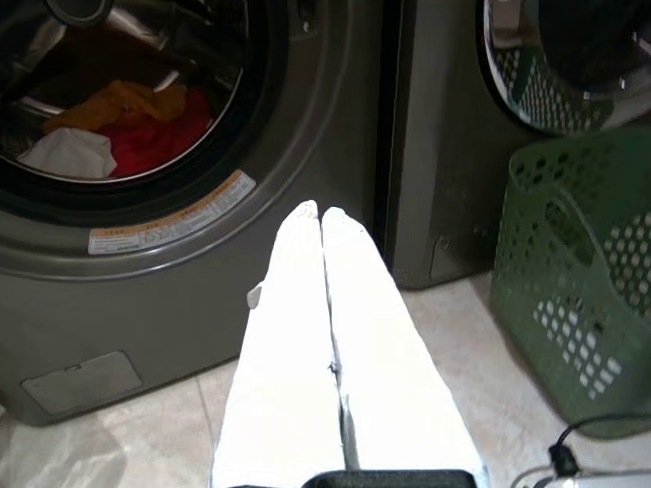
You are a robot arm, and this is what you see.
### I want to know how far the spot at pixel x=5, y=414 is from the camera. Tell me briefly.
The spot at pixel x=5, y=414 sits about 802 millimeters away.

### What's the distance from my viewpoint to the spot at pixel x=162, y=80? Tell me briefly.
I'd say 1018 millimeters.

### Measure how much further back the spot at pixel x=196, y=98 is relative to the spot at pixel x=186, y=272. Tell me briefly.
291 millimeters, approximately.

### Tell me how far it is between the spot at pixel x=5, y=414 and the spot at pixel x=35, y=227. Tell me briefly.
Straight line: 433 millimeters.

### In this picture, how far from the camera is the spot at pixel x=35, y=227? Tell me briefly.
Roughly 585 millimeters from the viewpoint.

### How far does the spot at pixel x=348, y=51 lie from the point of view of this shot? Tell me briefly.
About 614 millimeters.

### Under 500 millimeters from the camera, the spot at pixel x=534, y=318? Write 1 for yes and 0 for no.
0

